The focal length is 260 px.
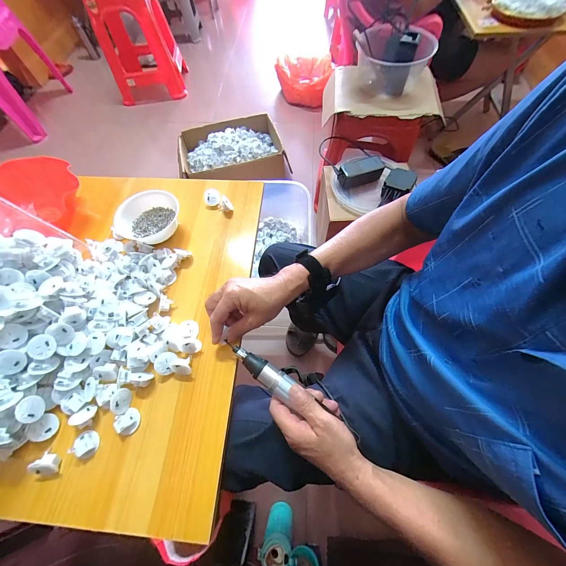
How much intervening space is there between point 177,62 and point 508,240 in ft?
6.123

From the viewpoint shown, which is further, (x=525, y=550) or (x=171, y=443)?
(x=171, y=443)

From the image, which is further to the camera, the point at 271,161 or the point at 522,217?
the point at 271,161

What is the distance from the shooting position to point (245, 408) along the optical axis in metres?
0.403

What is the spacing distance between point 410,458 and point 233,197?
0.542 metres

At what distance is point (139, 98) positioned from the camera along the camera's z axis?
1409mm

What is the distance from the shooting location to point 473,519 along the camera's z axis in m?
0.265

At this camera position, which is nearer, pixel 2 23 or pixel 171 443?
pixel 171 443

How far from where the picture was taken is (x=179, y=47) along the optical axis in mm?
1448

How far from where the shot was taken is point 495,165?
238 millimetres

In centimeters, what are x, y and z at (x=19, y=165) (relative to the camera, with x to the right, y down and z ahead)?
(-51.4, -22.9, 50.1)

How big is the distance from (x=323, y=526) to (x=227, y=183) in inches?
35.16

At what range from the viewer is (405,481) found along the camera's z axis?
302mm

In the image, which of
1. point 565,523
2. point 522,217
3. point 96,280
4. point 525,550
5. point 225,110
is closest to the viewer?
point 565,523

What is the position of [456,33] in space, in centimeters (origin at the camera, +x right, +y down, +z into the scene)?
(60.2, -86.6, 89.0)

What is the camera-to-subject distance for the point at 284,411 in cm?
35.0

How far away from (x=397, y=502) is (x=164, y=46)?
1.911 meters

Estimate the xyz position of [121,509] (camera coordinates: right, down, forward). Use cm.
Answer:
(-19.9, 27.8, 31.5)

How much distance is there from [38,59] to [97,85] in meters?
0.356

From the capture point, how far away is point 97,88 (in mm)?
1604

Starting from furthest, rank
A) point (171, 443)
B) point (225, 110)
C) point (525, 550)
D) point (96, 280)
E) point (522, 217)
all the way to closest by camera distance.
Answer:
point (225, 110)
point (96, 280)
point (171, 443)
point (525, 550)
point (522, 217)

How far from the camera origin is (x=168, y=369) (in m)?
0.384

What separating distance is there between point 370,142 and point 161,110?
111.7cm
